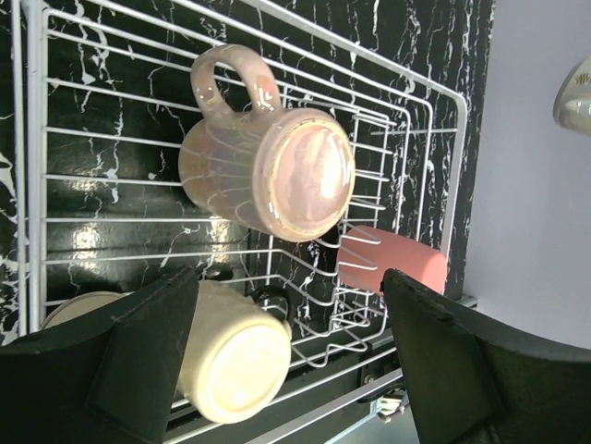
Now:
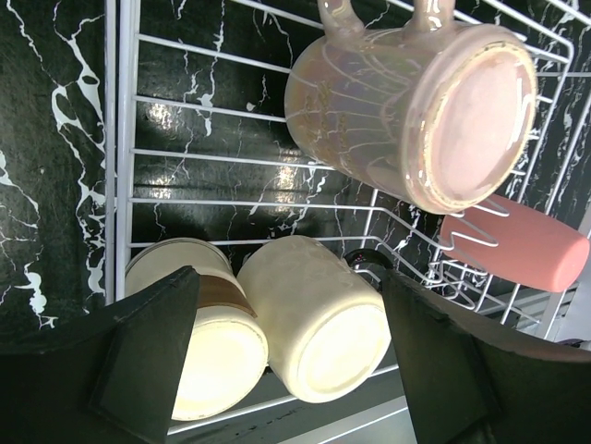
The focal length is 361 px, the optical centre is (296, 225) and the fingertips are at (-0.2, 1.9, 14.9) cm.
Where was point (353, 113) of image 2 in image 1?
[224, 173]
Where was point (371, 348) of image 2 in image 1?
[274, 365]
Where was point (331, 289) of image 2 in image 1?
[227, 317]
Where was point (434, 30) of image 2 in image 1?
[270, 113]
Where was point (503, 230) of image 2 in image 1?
[381, 255]
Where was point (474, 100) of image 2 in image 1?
[303, 157]
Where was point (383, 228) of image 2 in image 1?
[287, 267]
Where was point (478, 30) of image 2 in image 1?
[296, 111]
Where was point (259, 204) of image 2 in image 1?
[168, 256]
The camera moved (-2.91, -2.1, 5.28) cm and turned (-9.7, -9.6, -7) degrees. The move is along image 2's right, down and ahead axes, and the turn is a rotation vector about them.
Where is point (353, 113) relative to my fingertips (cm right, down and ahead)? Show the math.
Match in image 1: (224, 173)
Lens distortion: small
With the camera's turn undone = (224, 173) rotated by (9.7, 9.6, 7) degrees = (295, 105)
Disparity in x = 295 - 353 = -58 px
Pixels from centre = 295 - 296 = -1 px
Depth = (focal length * move right - pixels from centre * move ahead) / disparity = (361 * (-2.91) - (-1) * 5.28) / (-58) = (-1050.51 - (-5.28)) / (-58) = -1045.23 / (-58) = 18.0 cm
Right of the camera = (x - centre x) * depth / focal length = (353 - 296) * 18.0 / 361 = 2.8 cm
Down from the camera = (y - centre y) * depth / focal length = (113 - 225) * 18.0 / 361 = -5.6 cm
From the fingertips = (right, down, depth) - fingertips = (2.8, -5.6, 18.0) - (-0.2, 1.9, 14.9) = (3.0, -7.5, 3.1) cm
Would closing now pinch that exact spot? no
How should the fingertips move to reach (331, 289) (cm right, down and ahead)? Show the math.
Match in image 1: (227, 317)
Lens distortion: small
With the camera's turn undone = (227, 317) rotated by (9.7, 9.6, 7) degrees = (283, 248)
Disparity in x = 283 - 331 = -48 px
Pixels from centre = 283 - 296 = -13 px
Depth = (focal length * move right - pixels from centre * move ahead) / disparity = (361 * (-2.91) - (-13) * 5.28) / (-48) = (-1050.51 - (-68.64)) / (-48) = -981.87 / (-48) = 20.5 cm
Right of the camera = (x - centre x) * depth / focal length = (331 - 296) * 20.5 / 361 = 2.0 cm
Down from the camera = (y - centre y) * depth / focal length = (289 - 225) * 20.5 / 361 = 3.6 cm
From the fingertips = (right, down, depth) - fingertips = (2.0, 3.6, 20.5) - (-0.2, 1.9, 14.9) = (2.2, 1.7, 5.6) cm
Would closing now pinch that exact spot? no
